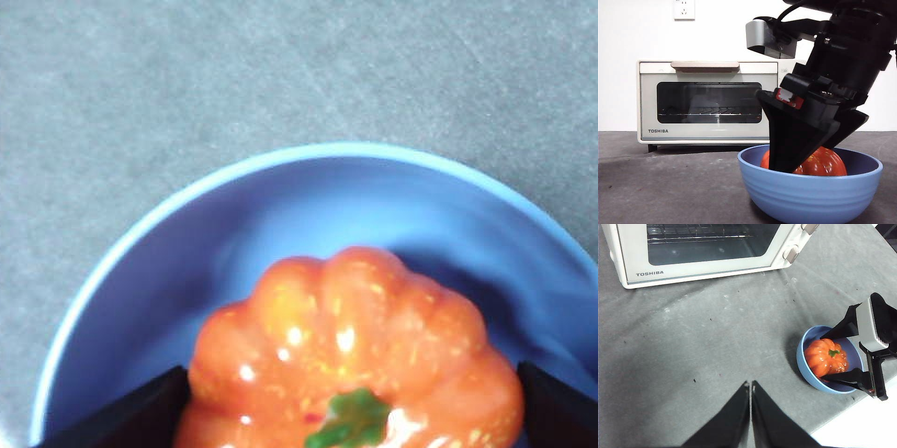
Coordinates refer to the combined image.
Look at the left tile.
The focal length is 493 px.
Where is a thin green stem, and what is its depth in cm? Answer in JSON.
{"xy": [347, 421], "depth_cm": 9.2}
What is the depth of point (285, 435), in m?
0.099
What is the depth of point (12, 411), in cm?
16.0
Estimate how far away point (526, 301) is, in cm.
13.6
